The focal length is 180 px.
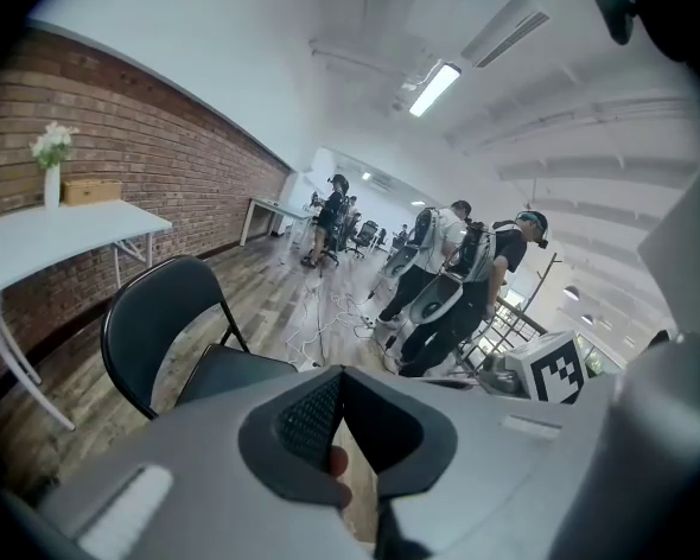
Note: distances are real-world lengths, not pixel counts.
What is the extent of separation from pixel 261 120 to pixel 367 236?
4043mm

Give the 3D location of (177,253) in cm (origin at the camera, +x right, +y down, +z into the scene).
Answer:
(-154.7, -24.0, 121.4)

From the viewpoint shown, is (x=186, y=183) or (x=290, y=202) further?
(x=290, y=202)

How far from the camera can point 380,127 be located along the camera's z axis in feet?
9.359

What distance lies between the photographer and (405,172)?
326.2 centimetres

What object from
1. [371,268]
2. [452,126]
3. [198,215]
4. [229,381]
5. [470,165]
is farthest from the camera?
[371,268]

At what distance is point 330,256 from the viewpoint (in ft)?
12.226

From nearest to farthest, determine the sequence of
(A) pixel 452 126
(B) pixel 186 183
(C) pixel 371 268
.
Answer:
(B) pixel 186 183 < (A) pixel 452 126 < (C) pixel 371 268

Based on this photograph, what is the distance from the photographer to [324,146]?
3.040m

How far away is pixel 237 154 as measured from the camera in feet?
4.737

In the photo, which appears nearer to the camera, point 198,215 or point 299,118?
point 198,215

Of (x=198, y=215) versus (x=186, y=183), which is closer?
(x=186, y=183)

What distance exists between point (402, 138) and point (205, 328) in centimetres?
423.0

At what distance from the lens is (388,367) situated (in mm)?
1542

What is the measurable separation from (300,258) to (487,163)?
448.2 cm

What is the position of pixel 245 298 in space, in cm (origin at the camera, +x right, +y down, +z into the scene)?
(-96.1, 17.1, 149.2)

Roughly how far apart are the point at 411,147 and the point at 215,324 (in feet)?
13.733

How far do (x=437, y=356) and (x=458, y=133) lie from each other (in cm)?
391.4

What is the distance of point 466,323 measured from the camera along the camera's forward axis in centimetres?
120.2

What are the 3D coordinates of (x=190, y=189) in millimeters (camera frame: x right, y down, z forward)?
(-1305, -751, 1071)

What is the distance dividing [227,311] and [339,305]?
1684 mm

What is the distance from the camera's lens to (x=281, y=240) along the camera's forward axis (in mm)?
3596

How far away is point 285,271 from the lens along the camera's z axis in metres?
2.376
